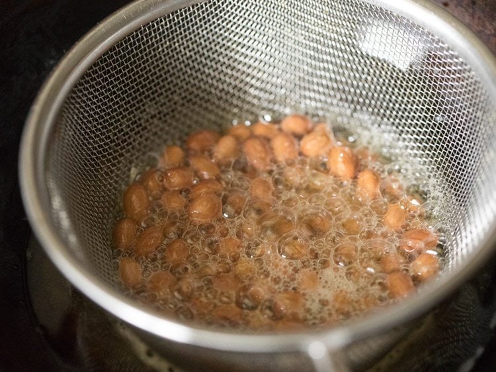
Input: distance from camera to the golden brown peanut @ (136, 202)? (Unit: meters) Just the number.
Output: 0.302
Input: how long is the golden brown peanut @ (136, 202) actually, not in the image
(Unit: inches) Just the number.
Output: 0.6
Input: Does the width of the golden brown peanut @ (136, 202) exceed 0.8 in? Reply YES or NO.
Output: NO
